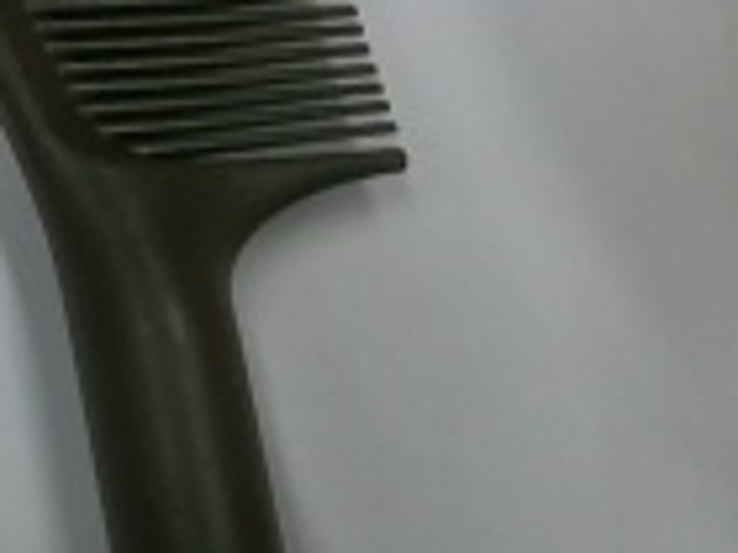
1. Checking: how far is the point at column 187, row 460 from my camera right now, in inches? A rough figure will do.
5 in
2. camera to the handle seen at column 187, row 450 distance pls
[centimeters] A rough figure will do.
12 cm
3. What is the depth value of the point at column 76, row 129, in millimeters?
130 mm
